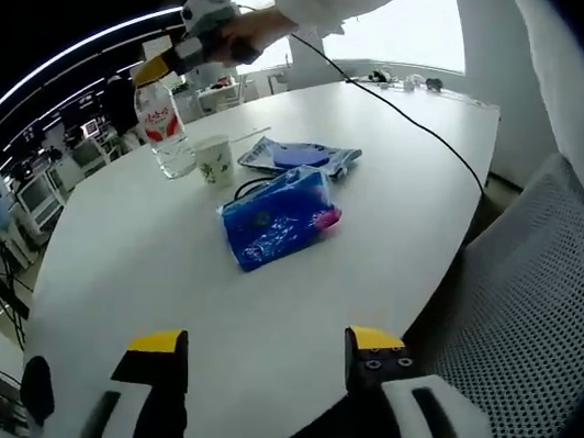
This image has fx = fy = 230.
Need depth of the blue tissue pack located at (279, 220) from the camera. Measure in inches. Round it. 10 inches
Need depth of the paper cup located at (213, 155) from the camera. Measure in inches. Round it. 14 inches
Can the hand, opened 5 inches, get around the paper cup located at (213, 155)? Yes
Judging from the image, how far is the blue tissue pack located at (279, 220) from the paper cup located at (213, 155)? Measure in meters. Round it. 0.18 meters
